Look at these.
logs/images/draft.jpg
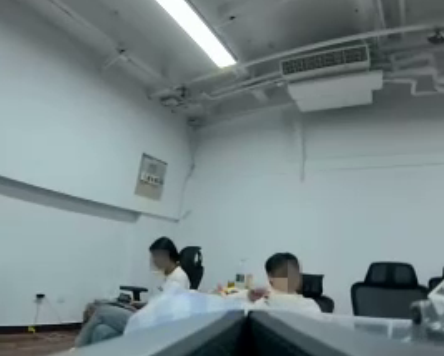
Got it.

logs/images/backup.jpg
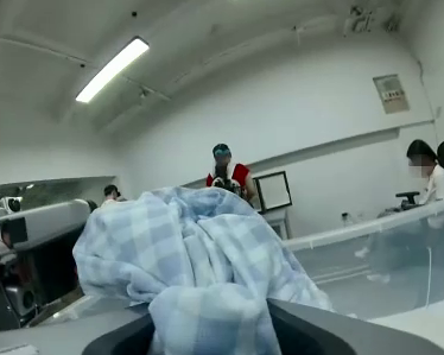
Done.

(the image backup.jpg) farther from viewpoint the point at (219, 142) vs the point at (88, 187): The point at (88, 187).
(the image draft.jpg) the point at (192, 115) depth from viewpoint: 12.5 feet.
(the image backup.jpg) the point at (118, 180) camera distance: 11.3 feet.
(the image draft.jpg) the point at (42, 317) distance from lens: 6.7 feet.
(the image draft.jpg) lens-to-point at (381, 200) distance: 7.6 feet.
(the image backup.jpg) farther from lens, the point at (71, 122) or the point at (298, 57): The point at (71, 122).
